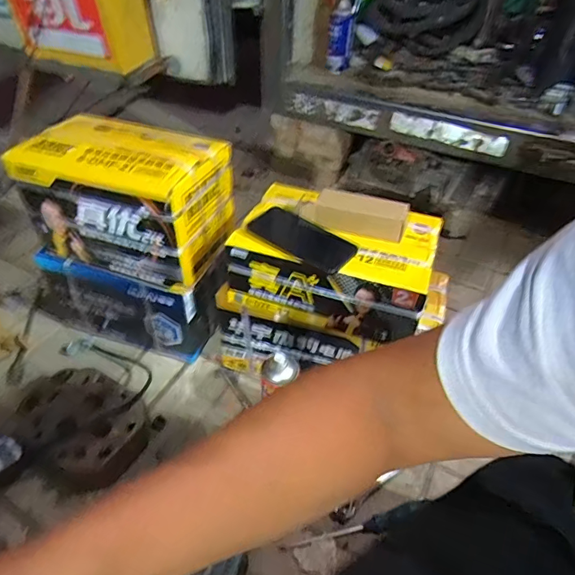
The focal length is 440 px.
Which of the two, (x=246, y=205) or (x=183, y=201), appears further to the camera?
(x=246, y=205)

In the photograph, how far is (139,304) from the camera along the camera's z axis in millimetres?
834

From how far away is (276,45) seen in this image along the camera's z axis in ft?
4.055

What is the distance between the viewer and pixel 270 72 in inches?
50.63

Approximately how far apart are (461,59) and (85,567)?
1394mm

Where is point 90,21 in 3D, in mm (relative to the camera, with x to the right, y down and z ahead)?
(-467, -629, 1053)

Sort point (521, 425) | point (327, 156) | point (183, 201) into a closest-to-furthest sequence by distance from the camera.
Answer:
point (521, 425) < point (183, 201) < point (327, 156)

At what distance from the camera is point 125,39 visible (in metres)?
1.097

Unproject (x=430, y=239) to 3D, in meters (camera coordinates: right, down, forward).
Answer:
(0.227, -0.076, 0.708)

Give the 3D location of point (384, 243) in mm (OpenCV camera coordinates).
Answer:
(152, -69, 695)

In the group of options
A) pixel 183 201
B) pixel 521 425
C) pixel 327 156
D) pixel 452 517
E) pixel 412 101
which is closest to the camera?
pixel 521 425

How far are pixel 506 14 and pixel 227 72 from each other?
2.850ft

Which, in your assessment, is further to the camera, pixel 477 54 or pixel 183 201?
pixel 477 54

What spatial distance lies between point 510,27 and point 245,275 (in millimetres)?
1180

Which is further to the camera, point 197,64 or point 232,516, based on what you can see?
point 197,64

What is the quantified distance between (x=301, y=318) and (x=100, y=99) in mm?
1402

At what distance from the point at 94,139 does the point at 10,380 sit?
19.51 inches

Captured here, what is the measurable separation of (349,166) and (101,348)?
870 mm

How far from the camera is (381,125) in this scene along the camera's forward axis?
1.199 meters

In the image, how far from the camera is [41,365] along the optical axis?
34.86 inches

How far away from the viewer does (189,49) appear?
1.190m

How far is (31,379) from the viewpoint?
878mm

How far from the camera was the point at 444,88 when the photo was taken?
119.9cm
